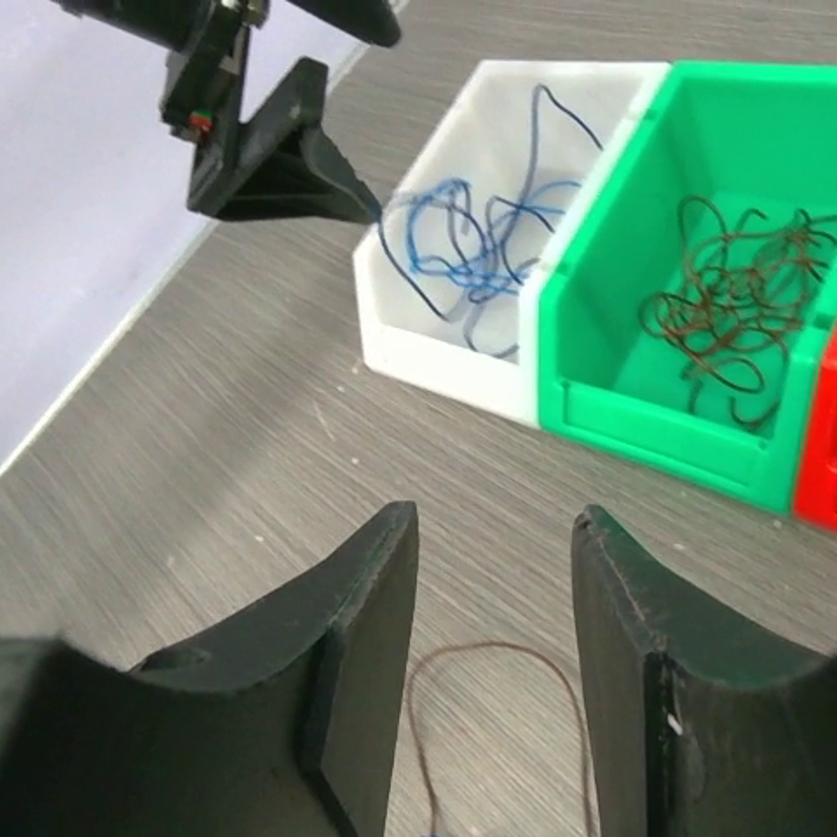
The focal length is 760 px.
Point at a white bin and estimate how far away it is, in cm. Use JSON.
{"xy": [414, 344], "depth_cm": 39.6}
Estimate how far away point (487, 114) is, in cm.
42.7
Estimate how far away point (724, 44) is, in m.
0.47
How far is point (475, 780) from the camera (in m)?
0.32
